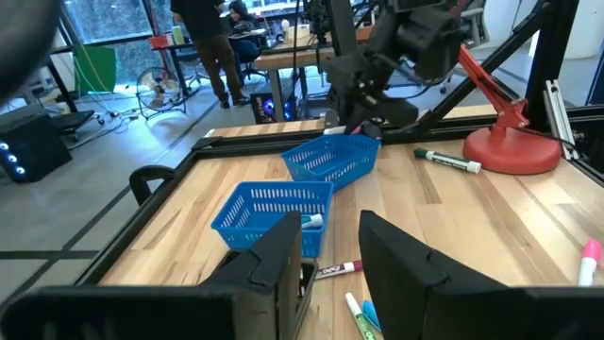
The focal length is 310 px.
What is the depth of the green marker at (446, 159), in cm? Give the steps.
Actual span ~ 12.0 cm
Edge pixels: (413, 151), (479, 168)
Span in the image = sqrt((479 - 413)**2 + (168 - 151)**2) = 68 px
Depth = focal length * actual span / span in the image = 310 * 12.0 / 68 = 54.7 cm
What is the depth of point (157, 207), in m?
0.563
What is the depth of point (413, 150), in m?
0.602
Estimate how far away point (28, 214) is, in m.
2.386
